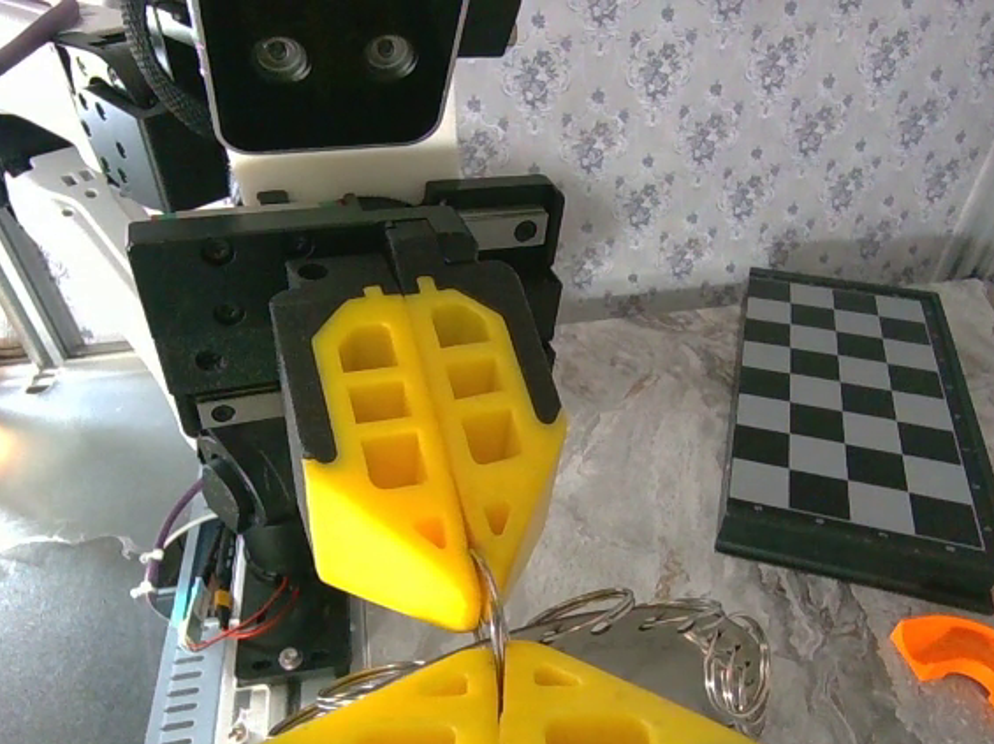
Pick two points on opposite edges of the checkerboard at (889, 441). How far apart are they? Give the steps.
Actual span ≈ 17.9 cm
Edges: (734, 422), (983, 454)
Span in pixels = √((983 - 734)² + (454 - 422)²) = 251 px
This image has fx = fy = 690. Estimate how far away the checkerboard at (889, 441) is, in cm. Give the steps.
Distance from the camera = focal length × actual span / span in pixels = 690 × 17.9 / 251 = 49.2 cm
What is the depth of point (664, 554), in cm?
49.0
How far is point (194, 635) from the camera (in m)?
0.440
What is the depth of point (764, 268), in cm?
79.0
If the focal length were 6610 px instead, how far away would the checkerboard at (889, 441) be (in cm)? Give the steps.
Distance from the camera = focal length × actual span / span in pixels = 6610 × 17.9 / 251 = 471.4 cm
